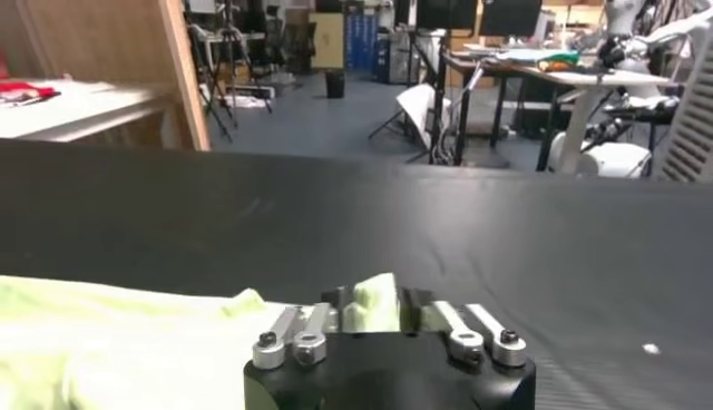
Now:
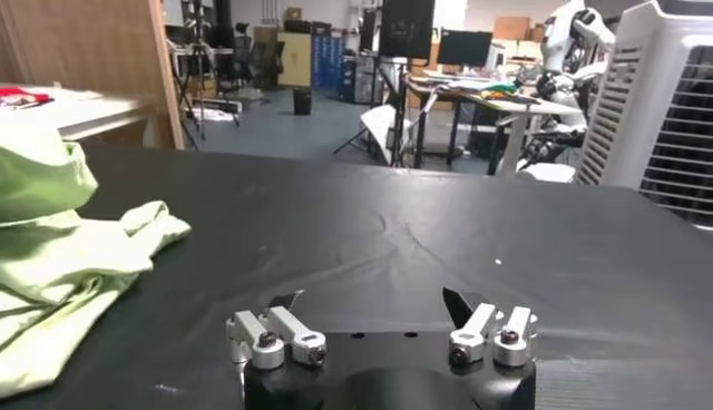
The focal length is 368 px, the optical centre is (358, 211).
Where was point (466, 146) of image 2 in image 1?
[511, 125]
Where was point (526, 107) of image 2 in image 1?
[597, 78]
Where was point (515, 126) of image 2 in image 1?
[580, 102]
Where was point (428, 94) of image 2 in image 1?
[472, 69]
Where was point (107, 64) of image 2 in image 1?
[124, 52]
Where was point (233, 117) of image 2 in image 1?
[265, 103]
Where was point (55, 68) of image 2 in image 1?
[73, 60]
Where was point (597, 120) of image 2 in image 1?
[699, 90]
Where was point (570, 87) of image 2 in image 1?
[643, 52]
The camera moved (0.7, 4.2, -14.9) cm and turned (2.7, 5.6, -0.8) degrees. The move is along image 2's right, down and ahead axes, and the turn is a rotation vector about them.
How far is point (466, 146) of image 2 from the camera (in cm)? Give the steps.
Same point in image 1: (511, 125)
Lens distortion: small
Without the rotation = (511, 125) rotated by (-2.7, -5.6, 0.8) degrees = (470, 148)
Parallax in x = 470 - 466 = 4 px, too small to triangulate
Depth ≈ 389.8 cm
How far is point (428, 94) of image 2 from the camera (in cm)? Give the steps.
Same point in image 1: (472, 69)
Lens distortion: small
Without the rotation = (472, 69) rotated by (-2.7, -5.6, 0.8) degrees = (434, 93)
Parallax in x = 434 - 428 = 6 px, too small to triangulate
Depth ≈ 211.4 cm
